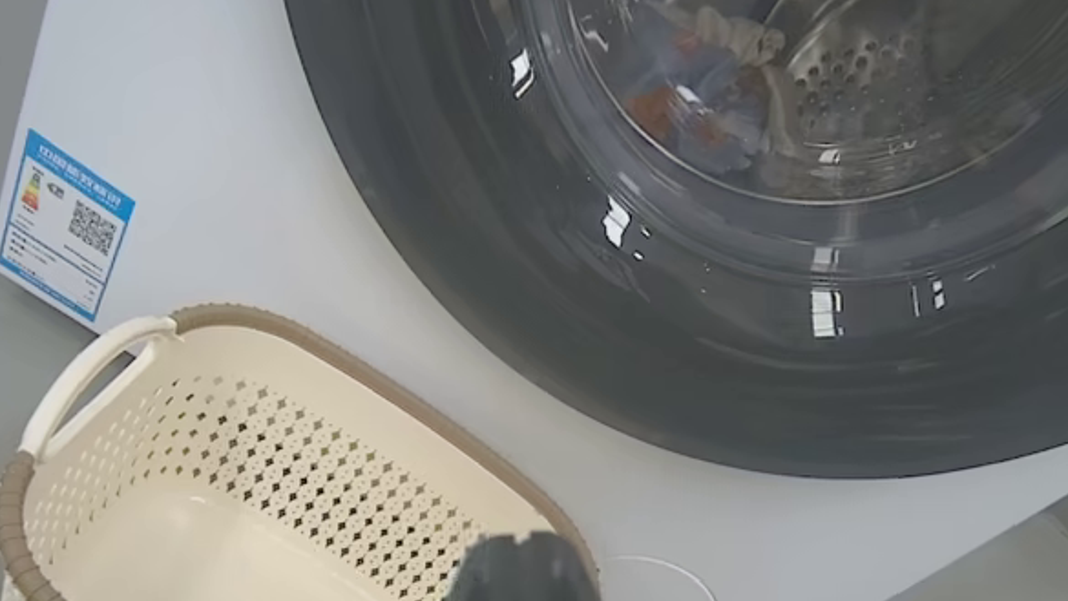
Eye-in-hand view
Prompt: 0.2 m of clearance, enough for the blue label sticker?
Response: Yes.

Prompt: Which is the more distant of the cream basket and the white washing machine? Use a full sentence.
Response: Of the two, the cream basket and the white washing machine, the farther is the cream basket.

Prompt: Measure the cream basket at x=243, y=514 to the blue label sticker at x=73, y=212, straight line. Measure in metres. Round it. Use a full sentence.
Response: Measured in 3D, the distance from the cream basket at x=243, y=514 to the blue label sticker at x=73, y=212 is 0.21 m.

